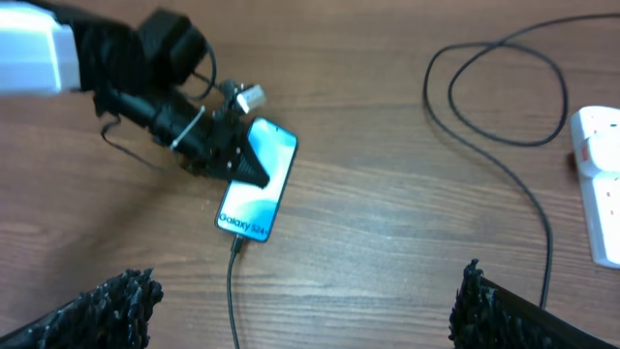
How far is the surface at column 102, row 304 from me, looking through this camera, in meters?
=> 0.072 m
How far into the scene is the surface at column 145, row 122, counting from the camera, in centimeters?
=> 33.8 cm
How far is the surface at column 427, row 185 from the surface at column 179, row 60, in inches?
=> 13.6 in
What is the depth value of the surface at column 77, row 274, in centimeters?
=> 43.5 cm
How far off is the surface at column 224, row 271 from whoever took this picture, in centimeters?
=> 41.4 cm
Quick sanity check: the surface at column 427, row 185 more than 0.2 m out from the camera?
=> yes
